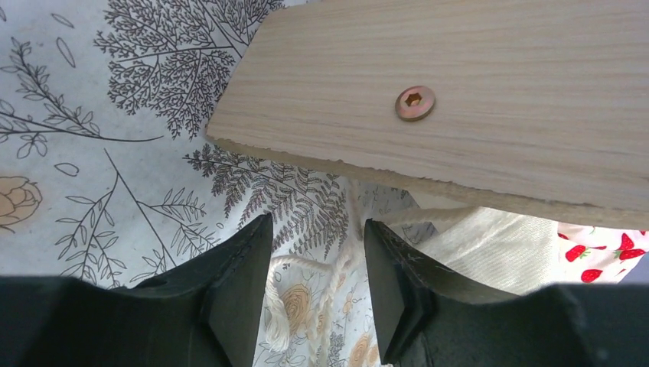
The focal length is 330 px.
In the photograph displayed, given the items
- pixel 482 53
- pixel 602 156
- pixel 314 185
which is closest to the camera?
pixel 602 156

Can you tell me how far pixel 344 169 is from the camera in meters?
0.106

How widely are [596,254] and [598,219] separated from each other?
0.749 ft

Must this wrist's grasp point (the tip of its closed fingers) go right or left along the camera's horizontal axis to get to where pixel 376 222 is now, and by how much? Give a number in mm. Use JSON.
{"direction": "right", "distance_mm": 23}

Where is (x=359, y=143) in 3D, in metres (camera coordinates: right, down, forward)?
(0.010, -0.014, 0.103)

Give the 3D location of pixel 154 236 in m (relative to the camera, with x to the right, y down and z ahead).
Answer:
(-0.075, 0.022, 0.144)

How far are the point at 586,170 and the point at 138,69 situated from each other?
0.146 meters

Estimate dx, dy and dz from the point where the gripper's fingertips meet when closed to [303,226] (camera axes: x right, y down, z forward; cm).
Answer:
(-1.3, 0.8, 7.5)

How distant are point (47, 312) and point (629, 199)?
93 millimetres

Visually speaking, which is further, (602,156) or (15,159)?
(15,159)

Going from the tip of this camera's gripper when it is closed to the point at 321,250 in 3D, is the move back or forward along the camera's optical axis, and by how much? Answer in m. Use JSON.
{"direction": "forward", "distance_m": 0.099}

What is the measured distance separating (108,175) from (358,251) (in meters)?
0.211

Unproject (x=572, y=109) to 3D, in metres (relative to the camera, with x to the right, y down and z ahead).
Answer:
(0.057, -0.018, 0.075)

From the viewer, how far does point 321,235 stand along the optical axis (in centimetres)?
24.4

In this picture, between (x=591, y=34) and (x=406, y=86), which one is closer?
(x=591, y=34)

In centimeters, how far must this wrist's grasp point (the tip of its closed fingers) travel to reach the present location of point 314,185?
7.9

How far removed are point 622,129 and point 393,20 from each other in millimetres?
76

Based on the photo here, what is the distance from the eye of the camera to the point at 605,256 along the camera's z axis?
0.243 m

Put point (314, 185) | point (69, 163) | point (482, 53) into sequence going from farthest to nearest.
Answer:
point (314, 185), point (69, 163), point (482, 53)

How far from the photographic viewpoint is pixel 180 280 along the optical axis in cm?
7.8

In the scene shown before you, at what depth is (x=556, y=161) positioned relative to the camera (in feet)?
0.238

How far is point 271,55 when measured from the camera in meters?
0.147

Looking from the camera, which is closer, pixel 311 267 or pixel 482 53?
pixel 482 53

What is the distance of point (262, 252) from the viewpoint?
117mm

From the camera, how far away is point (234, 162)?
17.0cm

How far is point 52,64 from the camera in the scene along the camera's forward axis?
0.346 ft
